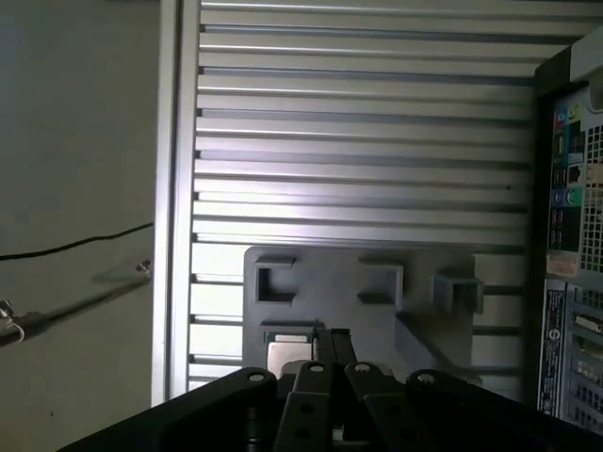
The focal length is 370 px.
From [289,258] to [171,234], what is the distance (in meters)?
0.119

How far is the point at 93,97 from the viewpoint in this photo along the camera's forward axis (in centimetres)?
118.9

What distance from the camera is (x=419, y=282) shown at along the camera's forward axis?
35.0 centimetres

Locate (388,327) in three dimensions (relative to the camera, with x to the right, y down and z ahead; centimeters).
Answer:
(8.2, 9.1, 35.2)

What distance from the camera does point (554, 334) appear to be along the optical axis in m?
0.335

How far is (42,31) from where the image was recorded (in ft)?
3.889

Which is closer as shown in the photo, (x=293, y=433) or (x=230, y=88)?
(x=293, y=433)

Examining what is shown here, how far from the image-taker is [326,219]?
1.170ft

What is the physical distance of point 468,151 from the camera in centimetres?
35.1

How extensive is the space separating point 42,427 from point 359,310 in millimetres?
1405

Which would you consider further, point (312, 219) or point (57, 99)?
point (57, 99)

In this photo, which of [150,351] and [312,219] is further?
[150,351]

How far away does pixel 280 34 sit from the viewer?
0.351m

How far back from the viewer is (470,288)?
0.317 m

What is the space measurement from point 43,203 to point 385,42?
125.6 cm

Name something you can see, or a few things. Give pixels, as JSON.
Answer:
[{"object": "thin cable", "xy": [76, 245]}, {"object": "cpu", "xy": [287, 353]}]

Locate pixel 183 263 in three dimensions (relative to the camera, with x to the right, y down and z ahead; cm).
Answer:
(-11.5, 3.2, 36.0)

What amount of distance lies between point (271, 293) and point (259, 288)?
0.032 meters
